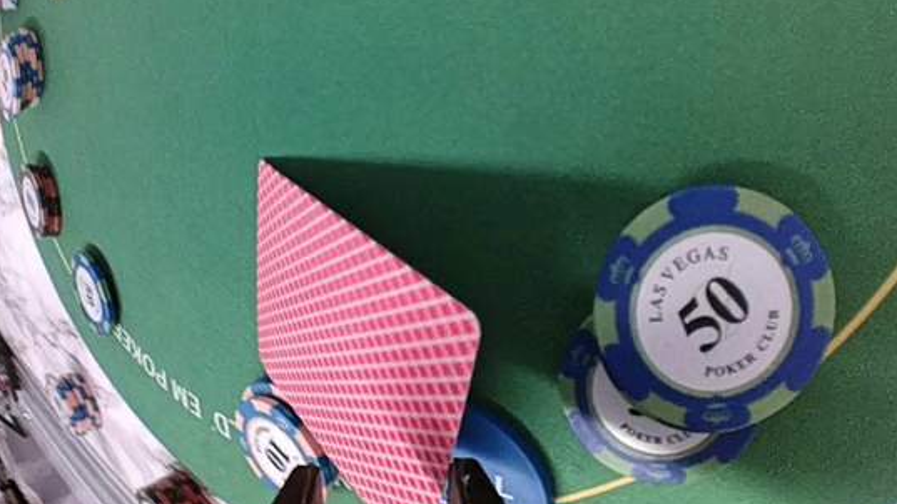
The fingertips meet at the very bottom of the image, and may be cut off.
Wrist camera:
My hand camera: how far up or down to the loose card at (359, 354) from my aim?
0.009 meters up
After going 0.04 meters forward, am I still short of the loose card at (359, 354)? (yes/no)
no
